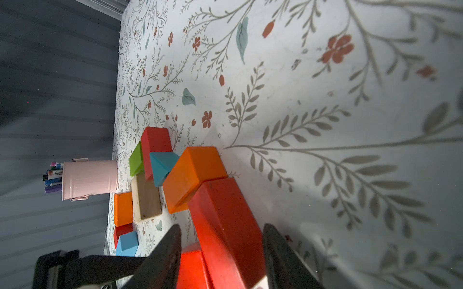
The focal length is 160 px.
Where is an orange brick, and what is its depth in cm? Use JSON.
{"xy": [198, 167], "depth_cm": 12.1}
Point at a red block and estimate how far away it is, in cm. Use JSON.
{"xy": [229, 232], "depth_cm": 9.7}
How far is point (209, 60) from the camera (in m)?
0.156
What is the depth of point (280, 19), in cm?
10.2
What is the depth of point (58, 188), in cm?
39.7
